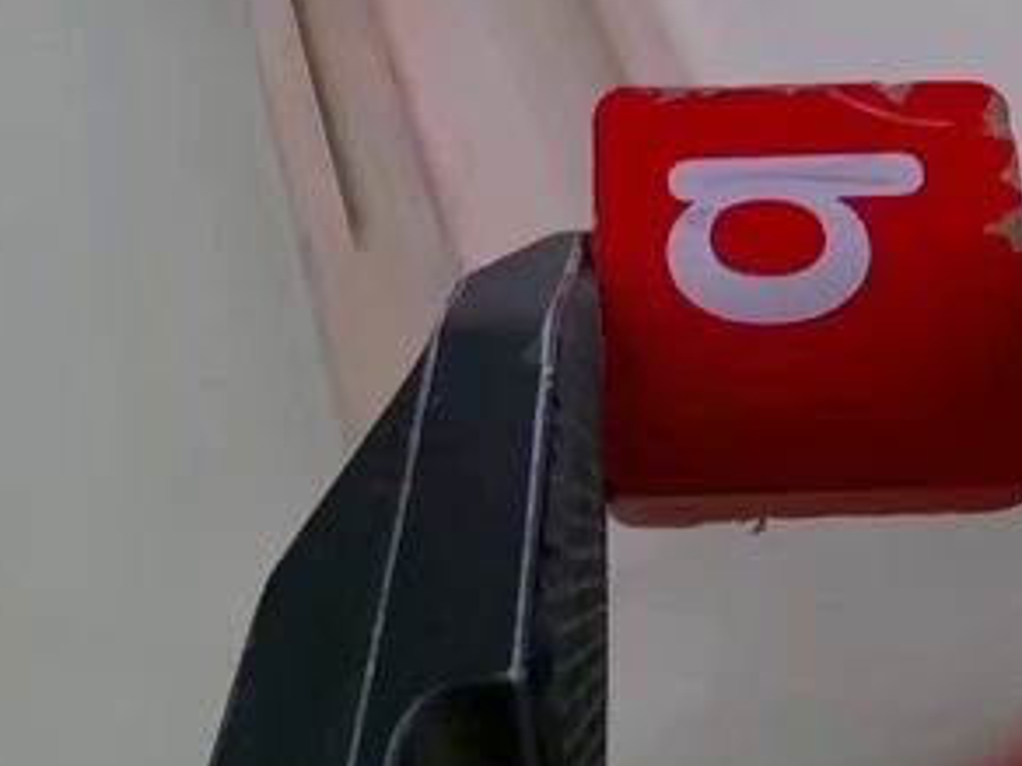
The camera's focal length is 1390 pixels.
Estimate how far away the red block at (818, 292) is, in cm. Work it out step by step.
Actual size ≈ 3.2 cm
Edges: (809, 90), (829, 513)
Apparent size = √((829 - 809)² + (513 - 90)²) = 423 px
Distance = focal length × actual size / apparent size = 1390 × 3.2 / 423 = 10.5 cm
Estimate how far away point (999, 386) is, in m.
0.094
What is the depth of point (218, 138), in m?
0.200
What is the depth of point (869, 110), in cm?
10.5
